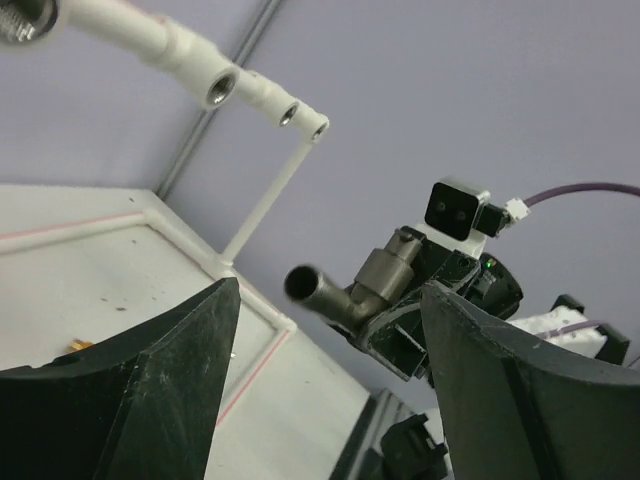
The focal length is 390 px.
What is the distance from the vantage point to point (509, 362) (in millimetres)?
75

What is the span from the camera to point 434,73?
776 millimetres

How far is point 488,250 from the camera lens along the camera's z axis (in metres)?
0.773

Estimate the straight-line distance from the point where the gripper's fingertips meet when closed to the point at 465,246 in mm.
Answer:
190

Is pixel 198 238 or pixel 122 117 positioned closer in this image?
pixel 122 117

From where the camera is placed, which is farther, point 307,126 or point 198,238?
point 198,238

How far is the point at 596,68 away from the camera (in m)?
0.682

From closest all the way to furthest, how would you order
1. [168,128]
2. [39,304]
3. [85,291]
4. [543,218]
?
1. [39,304]
2. [85,291]
3. [543,218]
4. [168,128]

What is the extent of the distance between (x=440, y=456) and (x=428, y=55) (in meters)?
0.708

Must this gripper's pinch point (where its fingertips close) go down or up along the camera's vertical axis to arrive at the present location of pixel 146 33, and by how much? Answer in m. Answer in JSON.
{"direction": "up", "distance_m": 0.140}

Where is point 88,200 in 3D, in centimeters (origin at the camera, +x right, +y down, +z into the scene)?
(-45.7, -7.8, 74.7)

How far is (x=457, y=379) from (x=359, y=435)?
65.7cm

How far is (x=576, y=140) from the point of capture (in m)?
0.702

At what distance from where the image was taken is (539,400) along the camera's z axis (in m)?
0.064

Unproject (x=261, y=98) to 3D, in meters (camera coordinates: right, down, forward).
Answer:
(-0.064, -0.143, 0.392)

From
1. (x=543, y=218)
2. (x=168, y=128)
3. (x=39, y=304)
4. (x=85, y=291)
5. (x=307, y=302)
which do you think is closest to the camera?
(x=307, y=302)

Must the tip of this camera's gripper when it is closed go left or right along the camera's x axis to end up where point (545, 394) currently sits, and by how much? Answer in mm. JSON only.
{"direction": "right", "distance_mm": 35}

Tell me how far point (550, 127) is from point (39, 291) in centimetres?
86.5

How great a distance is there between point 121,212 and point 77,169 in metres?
0.114

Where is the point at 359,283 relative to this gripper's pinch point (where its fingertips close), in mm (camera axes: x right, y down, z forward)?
(20, 7, 86)

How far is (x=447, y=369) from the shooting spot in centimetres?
11.5

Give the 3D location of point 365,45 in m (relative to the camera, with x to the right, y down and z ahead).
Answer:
(0.085, -0.411, 0.818)

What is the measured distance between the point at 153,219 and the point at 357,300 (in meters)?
0.697

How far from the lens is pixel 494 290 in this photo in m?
0.347

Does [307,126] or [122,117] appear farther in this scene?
[122,117]

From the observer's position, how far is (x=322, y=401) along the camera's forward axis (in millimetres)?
696

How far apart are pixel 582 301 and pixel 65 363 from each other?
2.768 feet
